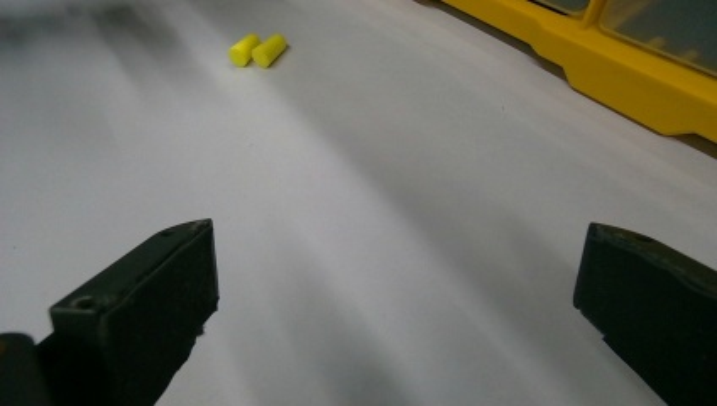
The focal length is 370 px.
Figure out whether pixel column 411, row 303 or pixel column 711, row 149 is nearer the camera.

pixel column 411, row 303

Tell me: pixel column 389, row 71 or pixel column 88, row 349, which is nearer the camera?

pixel column 88, row 349

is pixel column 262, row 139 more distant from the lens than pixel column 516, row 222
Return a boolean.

True

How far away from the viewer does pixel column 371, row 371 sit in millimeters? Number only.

123

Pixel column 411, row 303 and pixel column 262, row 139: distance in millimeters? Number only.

116

